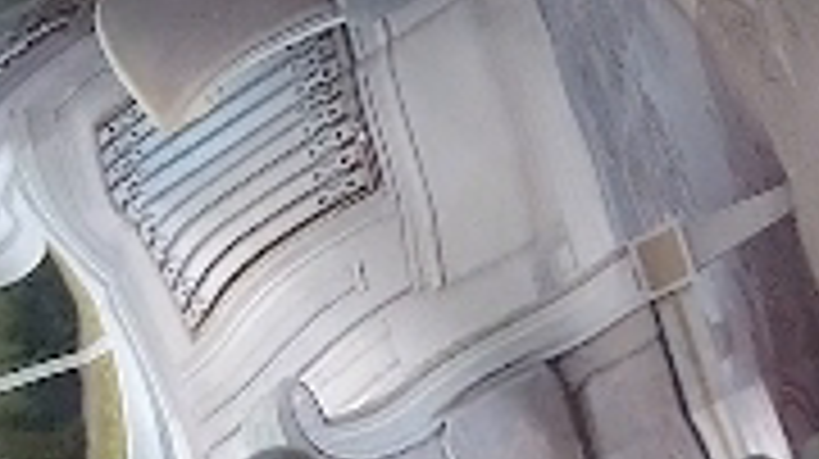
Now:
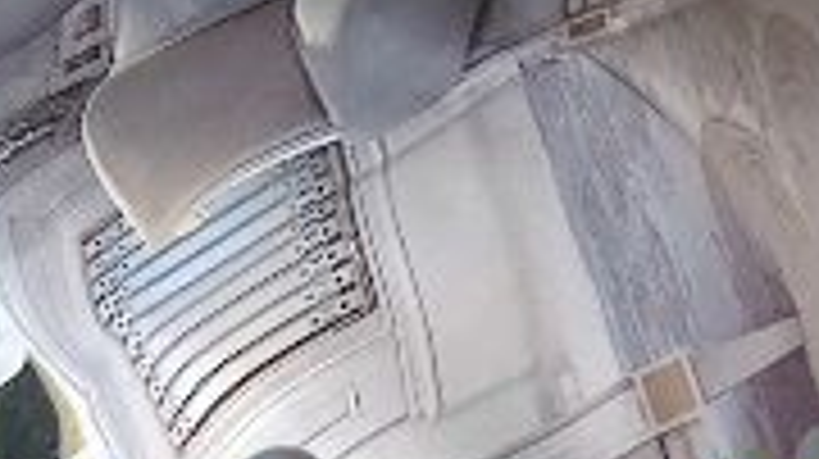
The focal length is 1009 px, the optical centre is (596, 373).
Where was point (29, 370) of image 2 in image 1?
[48, 262]
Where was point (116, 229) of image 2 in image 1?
[129, 115]
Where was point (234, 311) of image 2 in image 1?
[243, 192]
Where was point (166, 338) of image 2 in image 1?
[178, 220]
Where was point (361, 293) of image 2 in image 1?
[367, 171]
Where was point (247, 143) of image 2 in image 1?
[254, 29]
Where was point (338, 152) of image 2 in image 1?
[345, 34]
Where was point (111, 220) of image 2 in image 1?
[125, 107]
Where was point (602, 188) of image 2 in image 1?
[600, 63]
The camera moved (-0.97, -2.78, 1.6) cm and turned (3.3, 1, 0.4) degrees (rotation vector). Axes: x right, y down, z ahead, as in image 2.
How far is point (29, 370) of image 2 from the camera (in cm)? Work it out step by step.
In image 1: (48, 262)
Lens distortion: small, but non-square pixels can throw off triangulation
Depth ~ 72.5 cm
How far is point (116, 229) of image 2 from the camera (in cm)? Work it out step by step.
In image 1: (129, 115)
Lens distortion: small, but non-square pixels can throw off triangulation
Depth ~ 59.2 cm
